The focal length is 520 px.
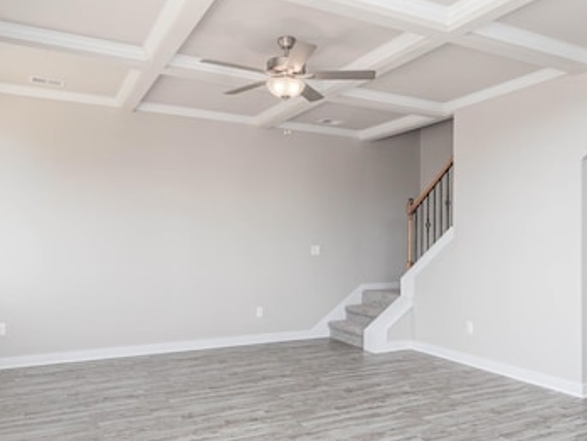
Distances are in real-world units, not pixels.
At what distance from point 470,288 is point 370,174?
250 cm

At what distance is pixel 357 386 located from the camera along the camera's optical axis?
4653mm

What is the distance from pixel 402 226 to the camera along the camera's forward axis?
300 inches

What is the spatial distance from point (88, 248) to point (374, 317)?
3509mm

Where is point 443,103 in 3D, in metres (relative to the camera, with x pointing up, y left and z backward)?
(1.27, -1.65, -5.73)

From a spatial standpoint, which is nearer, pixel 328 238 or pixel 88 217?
pixel 88 217

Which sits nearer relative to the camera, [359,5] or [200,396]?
[359,5]

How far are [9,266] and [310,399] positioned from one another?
132 inches

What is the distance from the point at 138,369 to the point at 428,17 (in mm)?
4146

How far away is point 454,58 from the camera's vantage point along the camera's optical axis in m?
4.32

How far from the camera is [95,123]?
5.71 metres

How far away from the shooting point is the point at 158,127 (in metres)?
6.04

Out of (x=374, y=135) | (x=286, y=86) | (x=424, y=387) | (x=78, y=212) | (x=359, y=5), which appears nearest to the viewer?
(x=359, y=5)

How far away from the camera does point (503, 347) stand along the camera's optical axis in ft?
16.6

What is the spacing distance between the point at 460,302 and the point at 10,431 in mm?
4371

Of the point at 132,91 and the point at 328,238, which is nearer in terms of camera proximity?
the point at 132,91

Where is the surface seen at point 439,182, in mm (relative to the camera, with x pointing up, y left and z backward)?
(503, -1988, -7027)

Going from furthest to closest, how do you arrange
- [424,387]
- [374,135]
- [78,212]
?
[374,135] > [78,212] > [424,387]

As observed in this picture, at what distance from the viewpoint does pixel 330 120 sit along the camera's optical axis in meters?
6.46

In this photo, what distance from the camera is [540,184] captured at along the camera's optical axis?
15.7ft

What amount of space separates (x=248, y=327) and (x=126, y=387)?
6.95 ft

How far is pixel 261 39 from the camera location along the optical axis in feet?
12.9

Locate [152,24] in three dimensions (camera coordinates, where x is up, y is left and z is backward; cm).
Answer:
(137, 99, -372)
